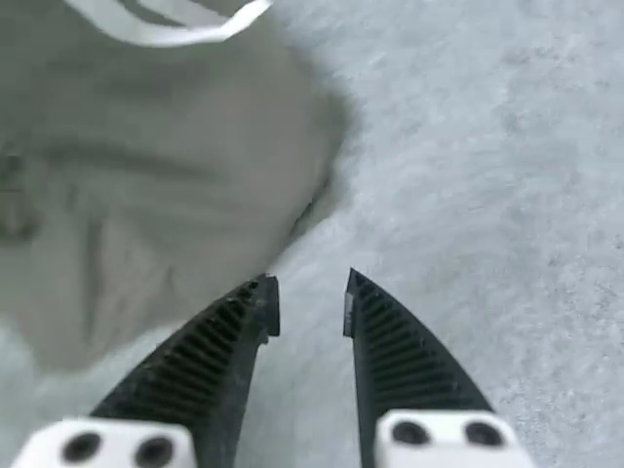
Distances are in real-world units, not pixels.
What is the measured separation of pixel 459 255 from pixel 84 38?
0.751ft

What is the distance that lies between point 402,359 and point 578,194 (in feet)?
0.772

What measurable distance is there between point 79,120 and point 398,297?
0.198 meters

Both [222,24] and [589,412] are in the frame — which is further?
[589,412]

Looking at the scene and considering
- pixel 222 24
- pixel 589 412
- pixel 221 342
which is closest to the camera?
pixel 221 342

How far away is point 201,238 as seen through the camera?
0.236 metres

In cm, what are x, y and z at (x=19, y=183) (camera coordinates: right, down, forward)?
(-13.4, -2.1, 20.9)

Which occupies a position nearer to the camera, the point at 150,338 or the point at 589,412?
the point at 150,338

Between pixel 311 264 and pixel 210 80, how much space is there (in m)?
0.112

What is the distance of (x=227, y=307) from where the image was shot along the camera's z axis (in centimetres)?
11.8

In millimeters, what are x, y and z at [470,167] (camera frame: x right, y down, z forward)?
(96, -36, 259)

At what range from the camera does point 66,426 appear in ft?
0.245

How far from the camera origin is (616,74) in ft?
0.843

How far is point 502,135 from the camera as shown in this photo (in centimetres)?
25.7

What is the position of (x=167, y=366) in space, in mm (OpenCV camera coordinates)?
(-30, 30, 96)

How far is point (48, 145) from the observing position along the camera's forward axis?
0.676 ft

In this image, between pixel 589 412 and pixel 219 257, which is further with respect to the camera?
pixel 589 412

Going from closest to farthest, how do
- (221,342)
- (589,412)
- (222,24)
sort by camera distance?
(221,342)
(222,24)
(589,412)

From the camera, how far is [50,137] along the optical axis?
8.08 inches

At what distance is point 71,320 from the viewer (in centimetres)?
23.6

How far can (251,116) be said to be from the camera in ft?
0.725

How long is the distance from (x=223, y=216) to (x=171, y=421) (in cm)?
16.1

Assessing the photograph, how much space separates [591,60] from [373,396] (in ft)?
0.843
